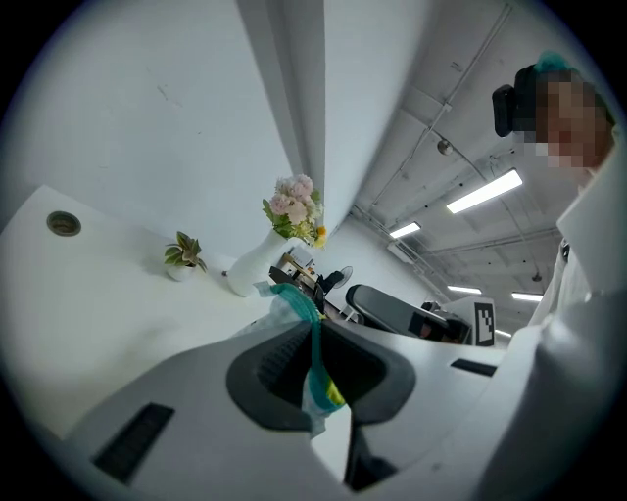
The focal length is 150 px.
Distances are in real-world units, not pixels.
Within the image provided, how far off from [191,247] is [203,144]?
0.38m

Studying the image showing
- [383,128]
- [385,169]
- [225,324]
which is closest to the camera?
[225,324]

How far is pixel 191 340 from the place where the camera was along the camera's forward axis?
16.2cm

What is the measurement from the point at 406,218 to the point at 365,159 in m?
2.69

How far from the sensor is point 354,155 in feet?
4.09

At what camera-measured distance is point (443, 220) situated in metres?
2.74

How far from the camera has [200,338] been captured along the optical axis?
17.7 centimetres

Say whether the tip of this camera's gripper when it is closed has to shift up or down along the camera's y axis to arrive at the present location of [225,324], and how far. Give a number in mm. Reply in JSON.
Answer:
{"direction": "down", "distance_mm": 94}

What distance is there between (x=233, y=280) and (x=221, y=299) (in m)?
0.07

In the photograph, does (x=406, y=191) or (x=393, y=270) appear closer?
(x=406, y=191)

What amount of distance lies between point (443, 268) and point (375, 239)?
263.5 cm

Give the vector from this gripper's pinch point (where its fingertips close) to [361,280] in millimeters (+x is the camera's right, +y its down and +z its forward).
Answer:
(1585, 1004, 4793)

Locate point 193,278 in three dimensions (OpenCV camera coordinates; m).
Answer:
(-0.281, 0.066, 0.281)

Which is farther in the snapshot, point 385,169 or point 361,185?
point 361,185

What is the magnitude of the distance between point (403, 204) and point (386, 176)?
1008mm

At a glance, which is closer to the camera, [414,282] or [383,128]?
[383,128]

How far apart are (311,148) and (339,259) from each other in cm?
444.3

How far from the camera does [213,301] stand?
0.898ft

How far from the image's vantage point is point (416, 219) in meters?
3.40

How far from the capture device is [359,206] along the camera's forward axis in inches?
185.49

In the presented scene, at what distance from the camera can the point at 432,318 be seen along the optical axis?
0.369 ft

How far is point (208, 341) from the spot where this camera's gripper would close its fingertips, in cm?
21.7

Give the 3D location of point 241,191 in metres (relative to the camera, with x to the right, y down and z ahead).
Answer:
(-0.371, -0.293, 0.667)

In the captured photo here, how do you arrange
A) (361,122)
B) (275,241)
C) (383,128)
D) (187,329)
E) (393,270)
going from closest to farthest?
1. (187,329)
2. (275,241)
3. (361,122)
4. (383,128)
5. (393,270)

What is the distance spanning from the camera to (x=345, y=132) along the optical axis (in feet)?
2.55

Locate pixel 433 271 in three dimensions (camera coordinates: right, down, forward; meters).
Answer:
(3.975, 0.739, 4.199)

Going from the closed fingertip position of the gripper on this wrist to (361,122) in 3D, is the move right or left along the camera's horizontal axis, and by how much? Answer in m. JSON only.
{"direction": "right", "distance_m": 0.327}
